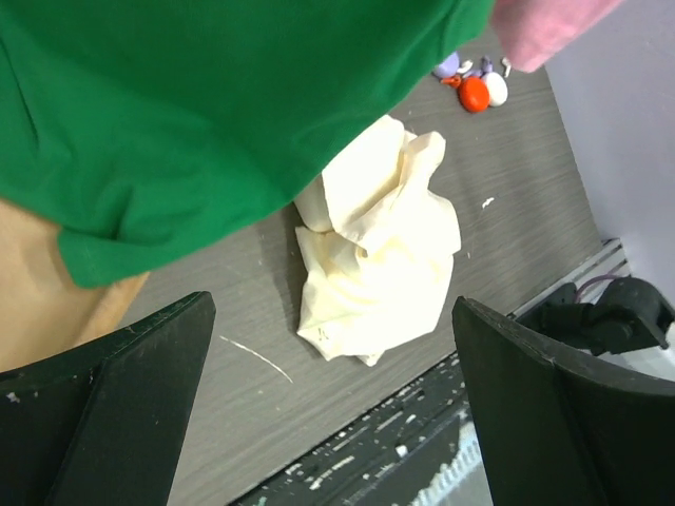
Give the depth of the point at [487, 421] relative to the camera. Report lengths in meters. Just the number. 0.115
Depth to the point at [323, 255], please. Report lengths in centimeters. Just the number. 36.9
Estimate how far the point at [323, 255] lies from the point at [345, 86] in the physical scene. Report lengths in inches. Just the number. 7.5
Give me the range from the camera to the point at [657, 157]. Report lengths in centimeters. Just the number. 67.5
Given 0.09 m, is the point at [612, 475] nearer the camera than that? Yep
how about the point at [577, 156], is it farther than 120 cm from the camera Nope
